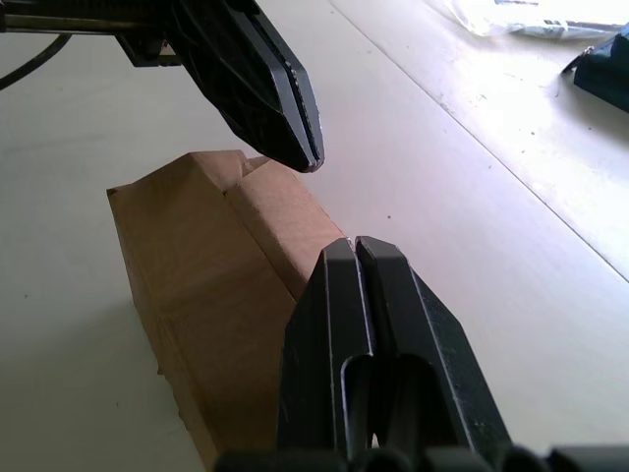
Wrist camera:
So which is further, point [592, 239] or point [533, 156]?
Probably point [533, 156].
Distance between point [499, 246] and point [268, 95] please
Around 6.9 inches, point to point.
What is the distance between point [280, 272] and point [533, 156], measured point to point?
That's roughly 10.3 inches.
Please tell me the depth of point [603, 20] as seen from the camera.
16.7 inches.
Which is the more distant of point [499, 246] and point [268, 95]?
Point [499, 246].
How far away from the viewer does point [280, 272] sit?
I'd estimate 4.3 inches.
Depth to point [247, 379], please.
The camera is 3.7 inches from point [247, 379].
